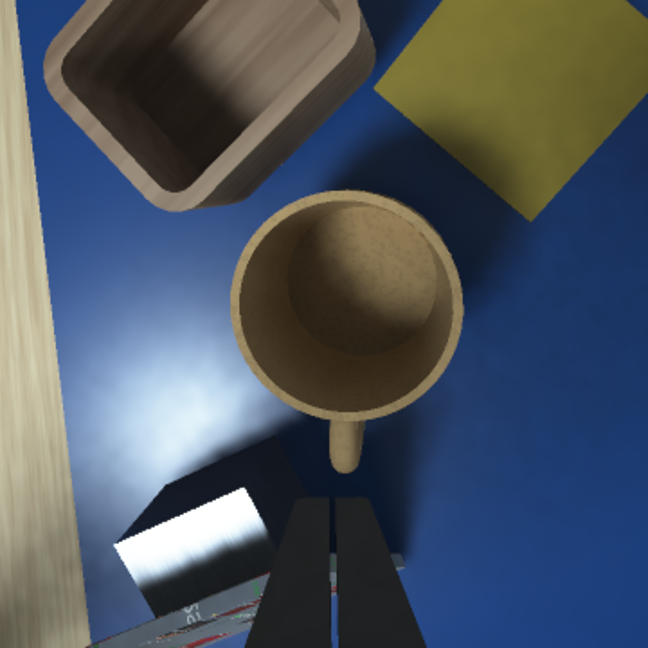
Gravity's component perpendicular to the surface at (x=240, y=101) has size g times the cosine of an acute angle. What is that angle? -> 0 degrees
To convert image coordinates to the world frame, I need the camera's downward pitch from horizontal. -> 76 degrees
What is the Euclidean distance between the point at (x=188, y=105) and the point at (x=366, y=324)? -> 12cm
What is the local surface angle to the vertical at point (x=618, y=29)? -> 90 degrees
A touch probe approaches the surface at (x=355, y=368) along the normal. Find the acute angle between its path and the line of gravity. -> 83 degrees
